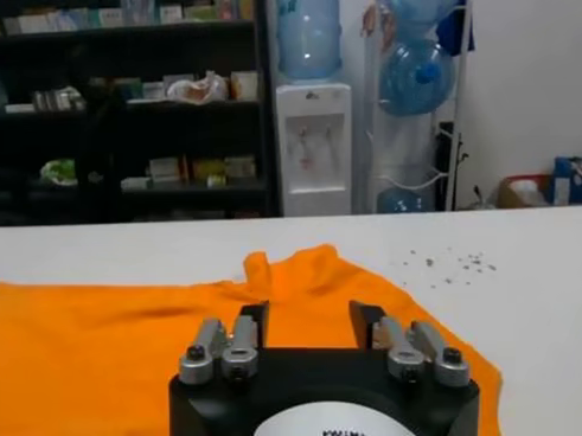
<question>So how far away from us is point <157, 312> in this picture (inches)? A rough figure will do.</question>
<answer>16 in</answer>
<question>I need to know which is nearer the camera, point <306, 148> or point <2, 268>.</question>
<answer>point <2, 268></answer>
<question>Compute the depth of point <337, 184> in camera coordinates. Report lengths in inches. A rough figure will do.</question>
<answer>66 in</answer>
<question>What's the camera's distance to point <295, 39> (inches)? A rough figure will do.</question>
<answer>60 in</answer>
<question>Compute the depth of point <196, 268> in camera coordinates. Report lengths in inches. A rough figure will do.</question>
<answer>19 in</answer>
